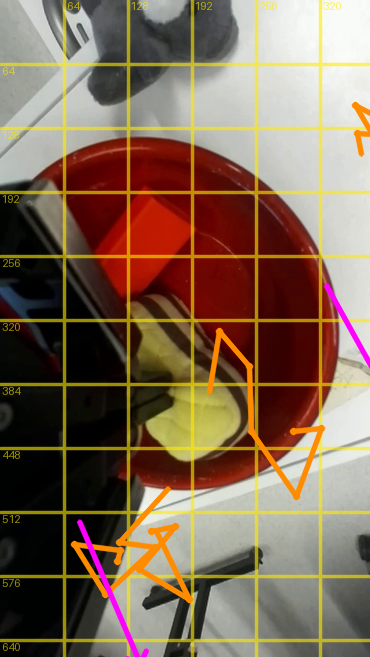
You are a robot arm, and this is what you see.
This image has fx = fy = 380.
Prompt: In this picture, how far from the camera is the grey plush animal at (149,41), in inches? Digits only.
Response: 5.8

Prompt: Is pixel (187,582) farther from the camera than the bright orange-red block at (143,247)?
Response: Yes.

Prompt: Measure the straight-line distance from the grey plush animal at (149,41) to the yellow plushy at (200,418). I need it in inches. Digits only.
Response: 6.0

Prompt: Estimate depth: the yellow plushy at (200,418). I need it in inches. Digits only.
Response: 6.4

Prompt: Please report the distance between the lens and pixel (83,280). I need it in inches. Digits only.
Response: 4.0

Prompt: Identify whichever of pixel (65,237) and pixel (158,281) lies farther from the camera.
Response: pixel (158,281)

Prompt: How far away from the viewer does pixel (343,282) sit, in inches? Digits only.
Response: 7.4

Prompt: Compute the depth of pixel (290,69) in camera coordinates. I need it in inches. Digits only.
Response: 6.5

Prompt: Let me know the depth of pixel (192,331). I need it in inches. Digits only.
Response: 7.5

